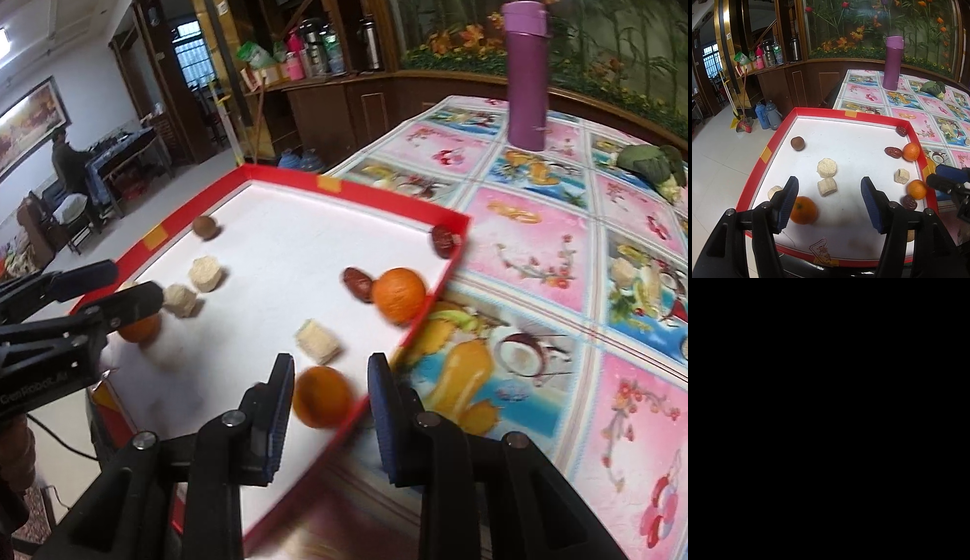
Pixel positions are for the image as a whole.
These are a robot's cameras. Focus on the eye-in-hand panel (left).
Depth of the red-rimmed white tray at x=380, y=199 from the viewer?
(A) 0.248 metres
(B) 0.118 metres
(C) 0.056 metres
(A)
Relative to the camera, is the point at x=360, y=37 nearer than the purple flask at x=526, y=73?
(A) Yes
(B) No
(B)
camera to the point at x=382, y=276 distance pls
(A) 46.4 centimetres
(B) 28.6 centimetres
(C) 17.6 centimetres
(C)
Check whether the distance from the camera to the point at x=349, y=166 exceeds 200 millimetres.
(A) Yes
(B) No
(A)
